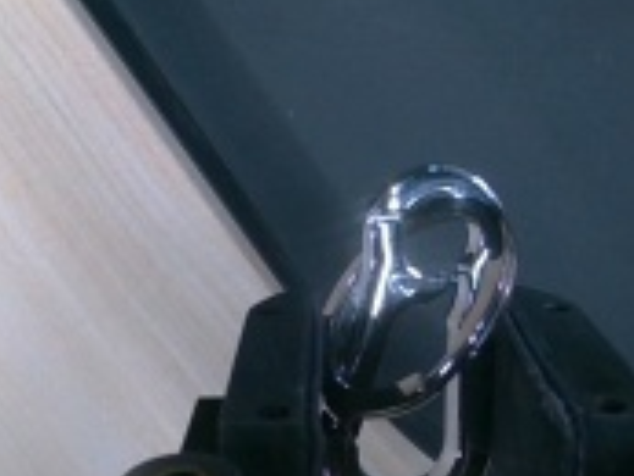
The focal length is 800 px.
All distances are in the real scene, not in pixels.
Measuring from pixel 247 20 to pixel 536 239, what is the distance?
3.24 inches

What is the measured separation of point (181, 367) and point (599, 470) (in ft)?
0.419

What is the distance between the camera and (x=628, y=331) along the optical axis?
180mm

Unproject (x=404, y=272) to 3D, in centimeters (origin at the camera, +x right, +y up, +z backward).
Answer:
(1.1, -0.5, -10.4)

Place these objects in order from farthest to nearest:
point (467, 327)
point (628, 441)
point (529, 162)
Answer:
point (529, 162)
point (467, 327)
point (628, 441)

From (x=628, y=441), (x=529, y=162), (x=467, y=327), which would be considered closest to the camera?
(x=628, y=441)

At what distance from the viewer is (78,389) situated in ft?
0.614

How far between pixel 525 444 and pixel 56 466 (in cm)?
13.6

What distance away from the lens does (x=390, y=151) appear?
0.183 m

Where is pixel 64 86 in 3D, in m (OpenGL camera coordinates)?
(-0.058, 0.035, -0.188)

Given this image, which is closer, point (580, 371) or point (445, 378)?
point (580, 371)

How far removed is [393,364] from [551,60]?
10.3 cm

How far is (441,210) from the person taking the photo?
106mm

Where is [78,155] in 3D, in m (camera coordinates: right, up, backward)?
(-0.055, 0.019, -0.188)

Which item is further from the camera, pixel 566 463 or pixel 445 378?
pixel 445 378

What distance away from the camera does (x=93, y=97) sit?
0.187m

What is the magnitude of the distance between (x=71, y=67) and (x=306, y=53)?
54mm

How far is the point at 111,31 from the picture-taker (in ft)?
0.614

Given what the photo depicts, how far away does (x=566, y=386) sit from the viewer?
7.9 centimetres

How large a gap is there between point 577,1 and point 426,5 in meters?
0.033

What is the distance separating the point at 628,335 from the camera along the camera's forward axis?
0.180 meters

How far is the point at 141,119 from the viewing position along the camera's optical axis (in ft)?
0.613
